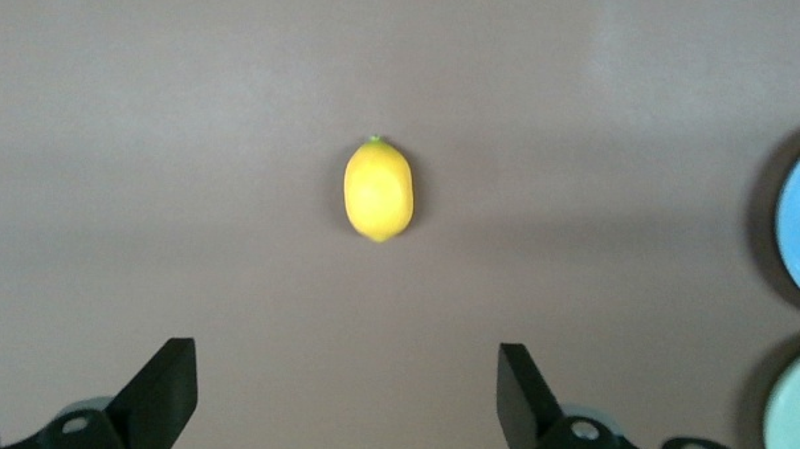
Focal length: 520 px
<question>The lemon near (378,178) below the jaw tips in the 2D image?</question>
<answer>no</answer>
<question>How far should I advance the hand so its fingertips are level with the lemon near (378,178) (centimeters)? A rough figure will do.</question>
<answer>28 centimeters</answer>
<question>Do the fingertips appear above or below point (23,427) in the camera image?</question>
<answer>above</answer>
